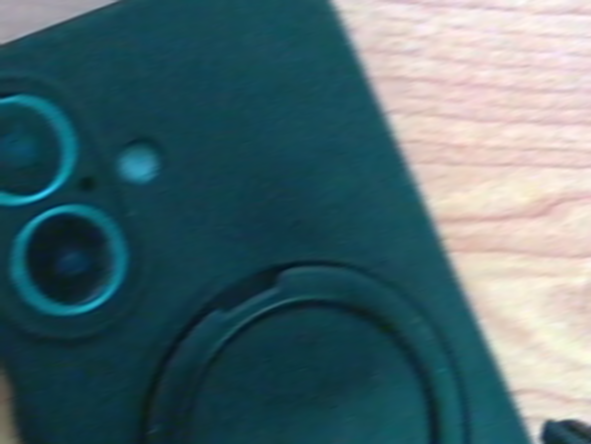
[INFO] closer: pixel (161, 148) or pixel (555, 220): pixel (161, 148)
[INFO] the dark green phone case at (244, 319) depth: 10.4cm
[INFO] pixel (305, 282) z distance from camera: 10.9cm
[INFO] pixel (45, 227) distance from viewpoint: 9.3cm
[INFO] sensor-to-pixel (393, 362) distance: 11.4cm
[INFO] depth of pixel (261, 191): 10.7cm
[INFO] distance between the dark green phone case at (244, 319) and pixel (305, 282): 1.2cm
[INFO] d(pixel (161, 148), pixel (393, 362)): 5.2cm
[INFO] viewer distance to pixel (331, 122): 11.3cm
